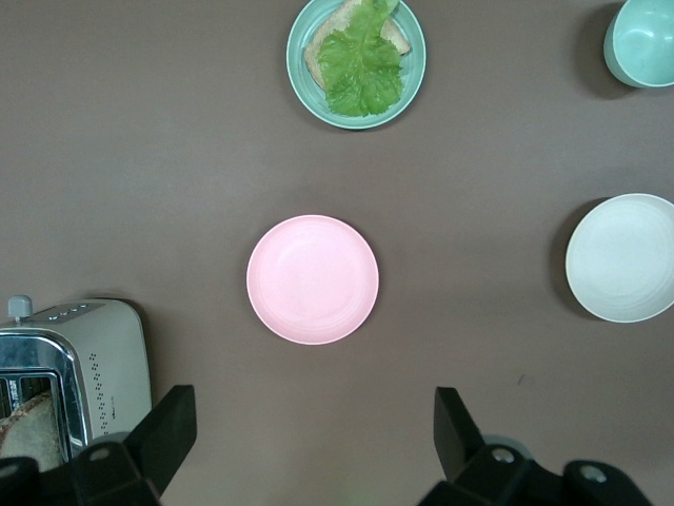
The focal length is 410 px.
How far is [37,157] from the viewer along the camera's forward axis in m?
0.615

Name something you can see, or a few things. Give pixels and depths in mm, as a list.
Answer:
- pink plate [313,280]: 639 mm

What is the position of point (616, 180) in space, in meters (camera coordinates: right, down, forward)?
(0.425, -0.118, 0.622)

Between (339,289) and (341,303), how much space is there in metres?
0.022

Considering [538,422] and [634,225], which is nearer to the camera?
[634,225]

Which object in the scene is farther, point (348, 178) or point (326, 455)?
point (326, 455)

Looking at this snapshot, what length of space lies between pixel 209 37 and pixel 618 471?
26.56 inches

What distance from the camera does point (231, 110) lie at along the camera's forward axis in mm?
608

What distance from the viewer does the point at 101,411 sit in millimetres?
513

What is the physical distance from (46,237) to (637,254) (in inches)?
36.02

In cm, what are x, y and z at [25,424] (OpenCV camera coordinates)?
(-36.0, 19.1, 46.4)

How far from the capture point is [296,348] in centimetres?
65.7

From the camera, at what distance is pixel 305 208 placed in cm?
62.8

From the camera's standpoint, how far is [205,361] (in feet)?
2.159

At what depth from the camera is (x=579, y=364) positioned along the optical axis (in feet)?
2.164

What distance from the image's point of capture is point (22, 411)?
0.466m

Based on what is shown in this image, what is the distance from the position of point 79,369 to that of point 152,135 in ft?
1.128
